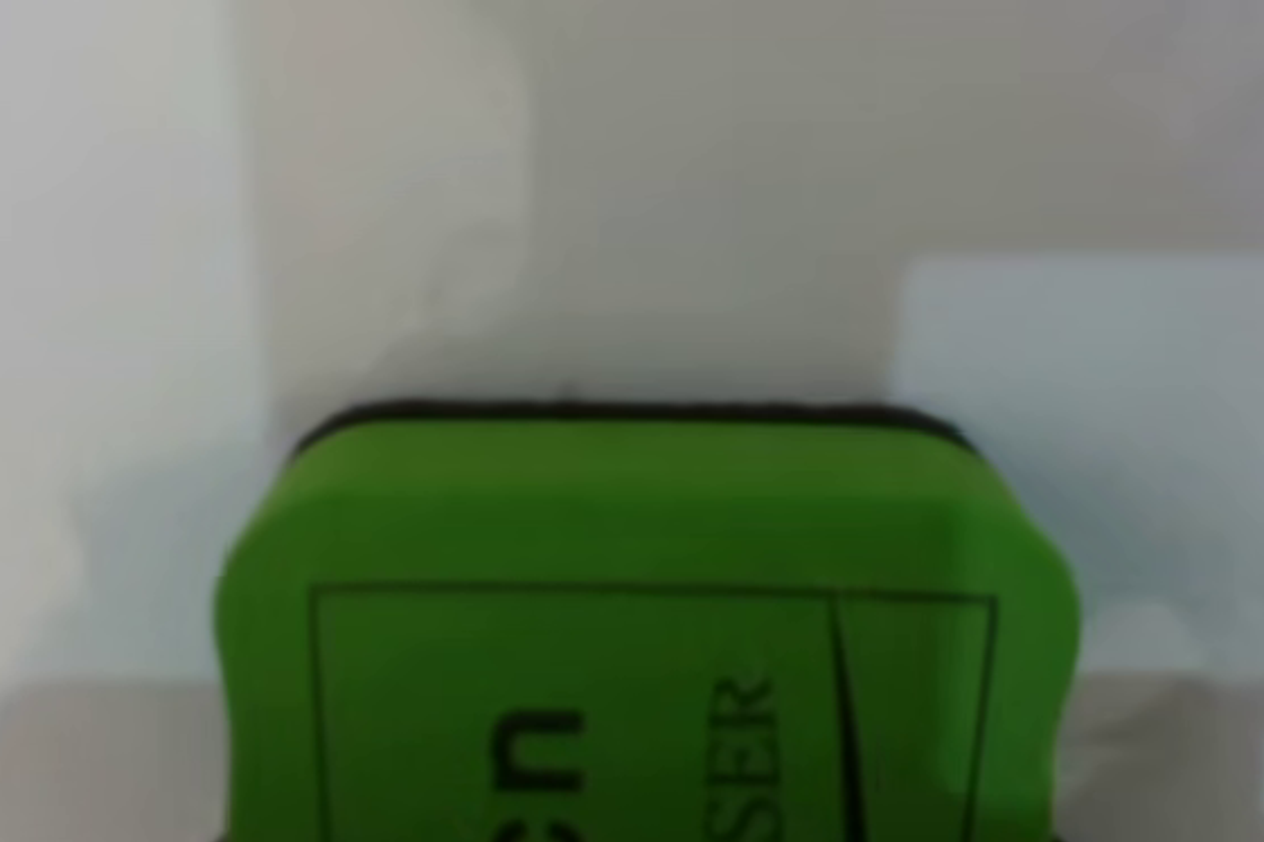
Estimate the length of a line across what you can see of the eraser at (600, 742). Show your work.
Actual span ≈ 5.5 cm
Edges: (233, 742), (1053, 742)
Apparent span = 1053 - 233 = 820 px
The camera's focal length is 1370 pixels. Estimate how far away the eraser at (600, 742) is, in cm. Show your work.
Depth = focal length * actual span / apparent span = 1370 * 5.5 / 820 = 9.2 cm
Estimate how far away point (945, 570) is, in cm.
9.0
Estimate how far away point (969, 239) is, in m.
0.107
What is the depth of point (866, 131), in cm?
10.4
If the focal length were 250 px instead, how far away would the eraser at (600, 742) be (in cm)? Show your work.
Depth = focal length * actual span / apparent span = 250 * 5.5 / 820 = 1.7 cm
